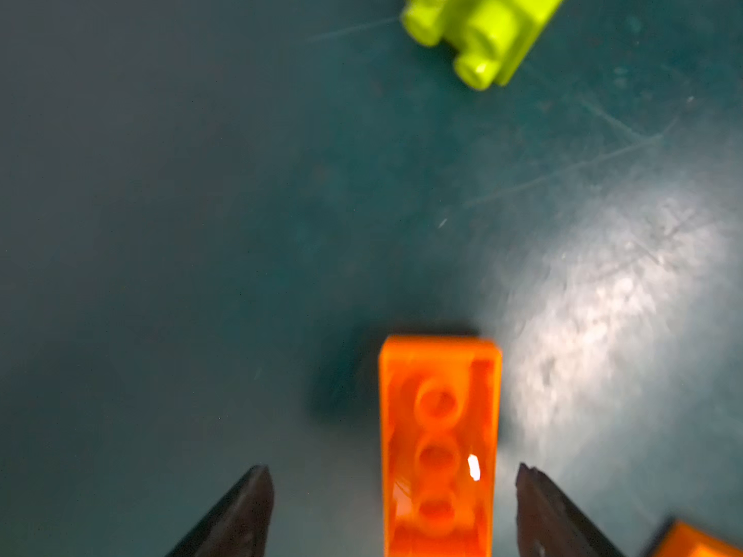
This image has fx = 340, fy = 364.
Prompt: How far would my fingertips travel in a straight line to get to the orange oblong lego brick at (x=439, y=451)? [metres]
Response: 0.016 metres

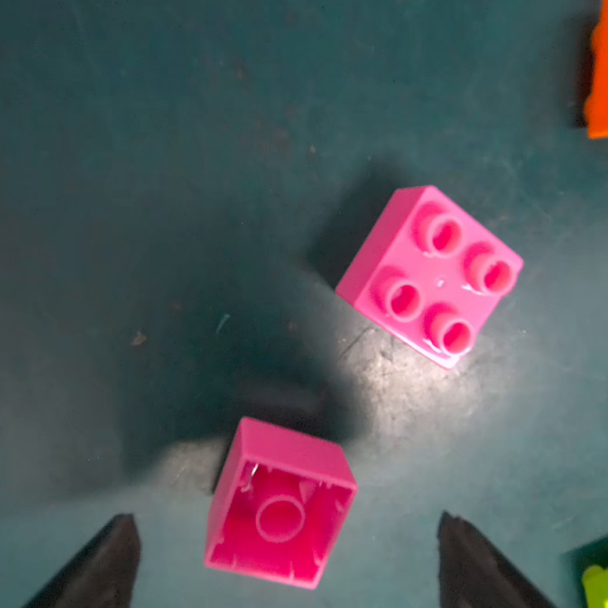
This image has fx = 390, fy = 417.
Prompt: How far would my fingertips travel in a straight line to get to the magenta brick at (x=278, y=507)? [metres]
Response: 0.008 metres

